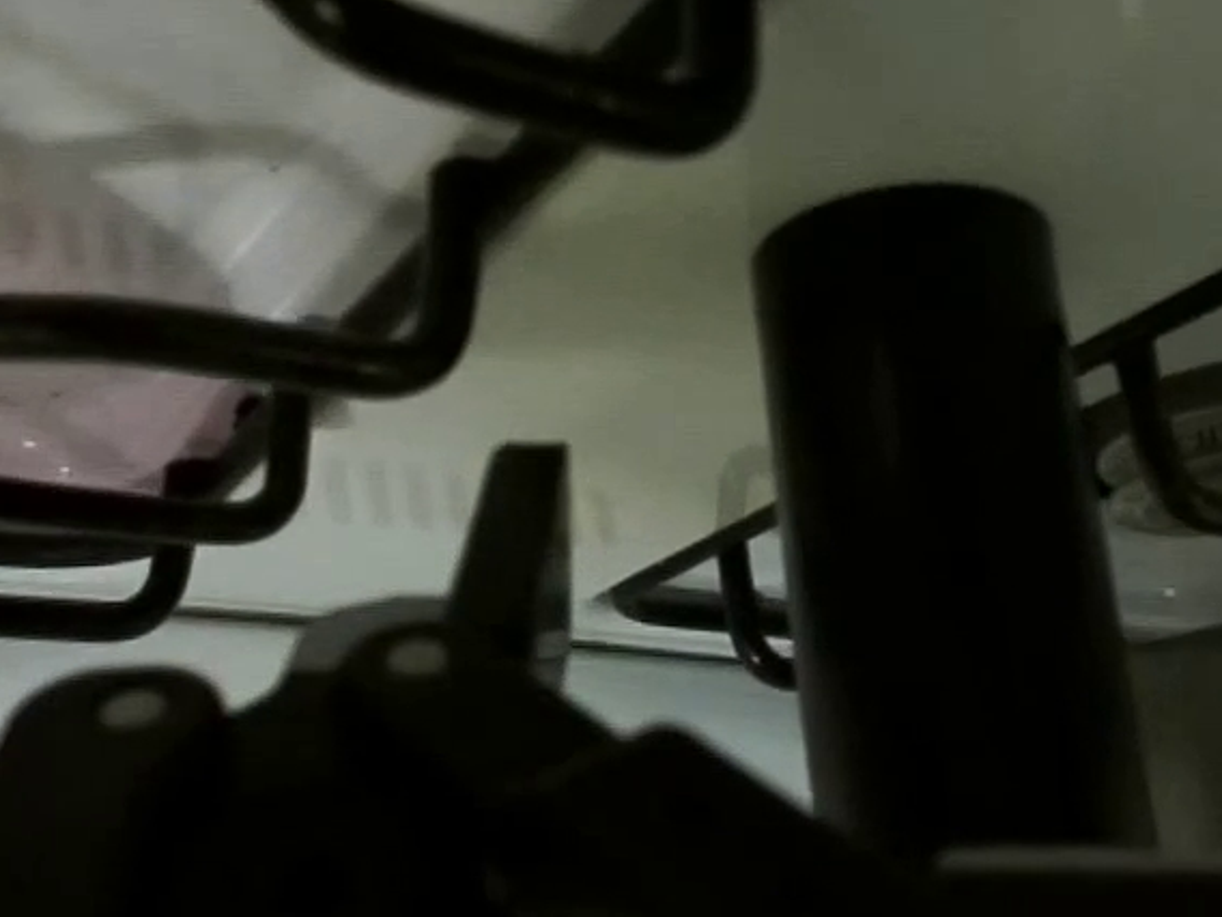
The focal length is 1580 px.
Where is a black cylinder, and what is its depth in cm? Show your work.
Position in the image: (967, 700)
Edge pixels: (784, 546), (1096, 504)
Span in pixels = sqrt((1096 - 784)^2 + (546 - 504)^2) = 315 px
Actual span ≈ 3.8 cm
Depth = focal length * actual span / span in pixels = 1580 * 3.8 / 315 = 19.1 cm
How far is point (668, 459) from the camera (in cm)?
28.0
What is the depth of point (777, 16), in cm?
16.1
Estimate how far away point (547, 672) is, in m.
0.137
